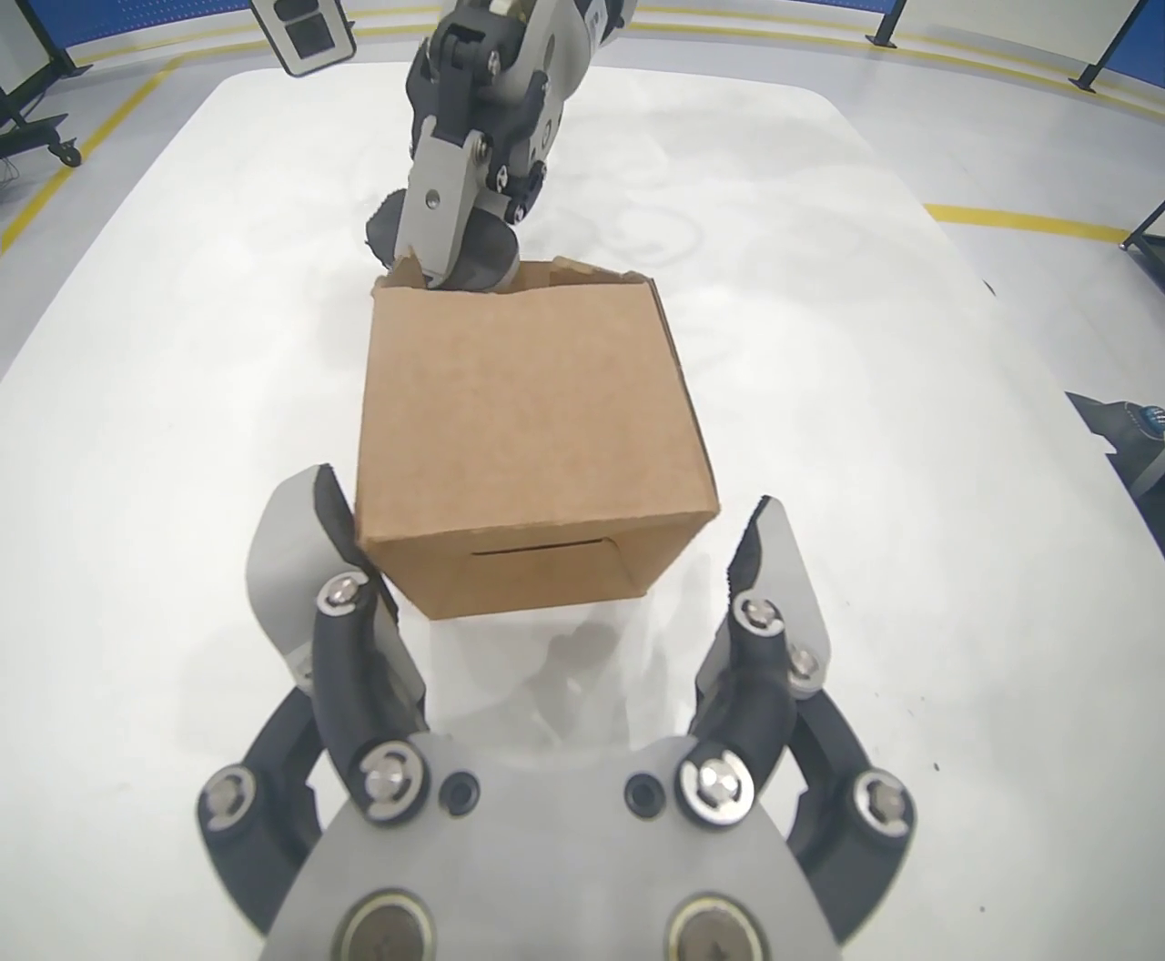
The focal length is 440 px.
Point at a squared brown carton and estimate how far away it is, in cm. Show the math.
Position in the image: (535, 459)
Endpoints: (361, 438), (702, 440)
Apparent size = sqrt((702 - 361)^2 + (440 - 438)^2) = 341 px
Actual size: about 7.6 cm
Distance = focal length * actual size / apparent size = 440 * 7.6 / 341 = 9.8 cm
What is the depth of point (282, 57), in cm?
16.9
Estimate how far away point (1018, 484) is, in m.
0.201
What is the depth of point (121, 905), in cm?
11.0
